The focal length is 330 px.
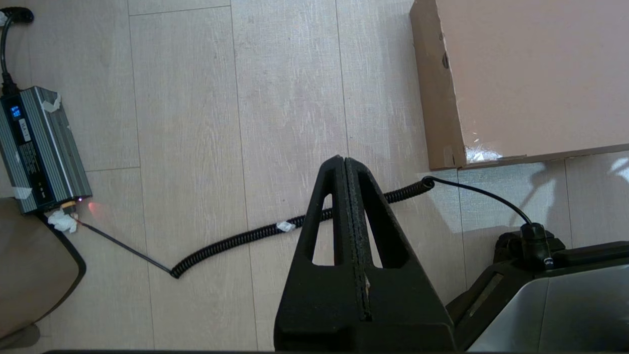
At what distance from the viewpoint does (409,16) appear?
637mm

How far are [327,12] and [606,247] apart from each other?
23.50 inches

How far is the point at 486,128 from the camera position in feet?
1.574

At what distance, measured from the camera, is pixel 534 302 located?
383 millimetres

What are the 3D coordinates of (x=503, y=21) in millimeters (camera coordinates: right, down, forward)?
(290, -239, 501)

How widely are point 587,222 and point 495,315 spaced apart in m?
0.402

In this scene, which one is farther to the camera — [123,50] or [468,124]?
[123,50]

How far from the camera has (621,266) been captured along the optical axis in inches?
14.70

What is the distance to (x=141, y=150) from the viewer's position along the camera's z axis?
0.665 meters

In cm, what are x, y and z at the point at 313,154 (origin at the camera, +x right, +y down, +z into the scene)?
(-0.4, -4.3, 63.1)

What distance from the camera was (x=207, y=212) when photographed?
0.654 m

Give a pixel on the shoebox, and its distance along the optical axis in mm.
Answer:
[531,77], 489 mm

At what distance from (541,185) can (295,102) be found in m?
0.510

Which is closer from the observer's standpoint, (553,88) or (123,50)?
(553,88)

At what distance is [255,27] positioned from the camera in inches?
25.97

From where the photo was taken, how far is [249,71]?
65.3 centimetres

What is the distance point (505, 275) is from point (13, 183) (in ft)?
2.879
